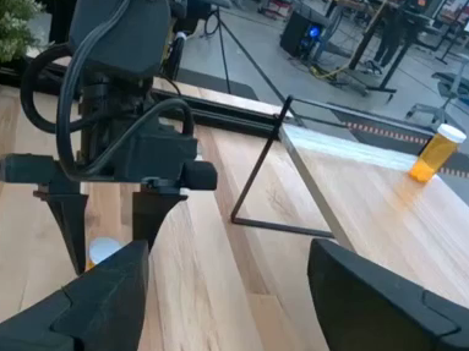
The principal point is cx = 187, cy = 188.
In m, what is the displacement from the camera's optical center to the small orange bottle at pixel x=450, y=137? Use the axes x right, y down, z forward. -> [0.262, -0.052, 0.396]
